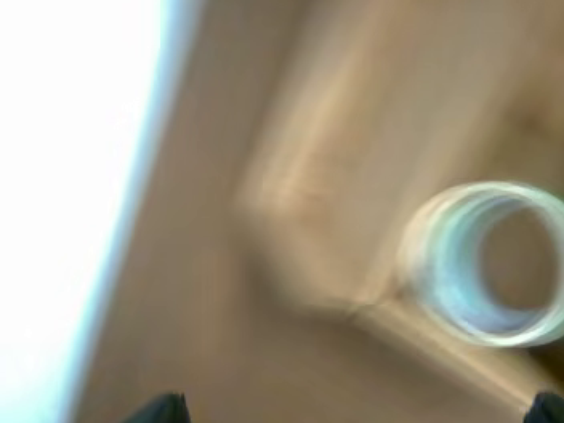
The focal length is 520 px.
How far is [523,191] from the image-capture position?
264mm

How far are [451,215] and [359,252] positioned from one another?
0.115m

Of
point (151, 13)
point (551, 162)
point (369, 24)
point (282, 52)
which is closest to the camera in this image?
point (551, 162)

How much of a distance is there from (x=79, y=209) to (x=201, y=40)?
0.598 feet

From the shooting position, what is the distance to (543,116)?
0.325m

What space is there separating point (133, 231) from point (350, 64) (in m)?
0.262

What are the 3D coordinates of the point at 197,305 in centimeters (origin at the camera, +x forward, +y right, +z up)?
(48.3, -7.3, -8.5)

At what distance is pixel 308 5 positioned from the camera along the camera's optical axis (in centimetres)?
42.1

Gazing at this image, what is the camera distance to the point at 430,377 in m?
0.367

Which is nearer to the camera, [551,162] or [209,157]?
[551,162]

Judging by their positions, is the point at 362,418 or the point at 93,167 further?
the point at 93,167

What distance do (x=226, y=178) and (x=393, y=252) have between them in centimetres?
16.4

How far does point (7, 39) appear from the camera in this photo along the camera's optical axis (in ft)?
1.292

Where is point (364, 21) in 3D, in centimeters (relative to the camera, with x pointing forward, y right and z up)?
(39.5, 6.3, 14.4)

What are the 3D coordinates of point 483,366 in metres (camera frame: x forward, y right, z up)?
(0.273, 0.112, -0.086)

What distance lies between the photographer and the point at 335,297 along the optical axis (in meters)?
0.409

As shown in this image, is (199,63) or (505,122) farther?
(199,63)

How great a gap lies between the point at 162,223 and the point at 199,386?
0.153 meters

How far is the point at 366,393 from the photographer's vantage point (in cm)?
39.4

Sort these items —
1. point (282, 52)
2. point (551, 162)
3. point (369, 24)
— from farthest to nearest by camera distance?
point (282, 52) > point (369, 24) > point (551, 162)

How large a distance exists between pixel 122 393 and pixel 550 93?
18.47 inches

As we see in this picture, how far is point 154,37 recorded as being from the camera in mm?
485

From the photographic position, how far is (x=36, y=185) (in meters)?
0.451
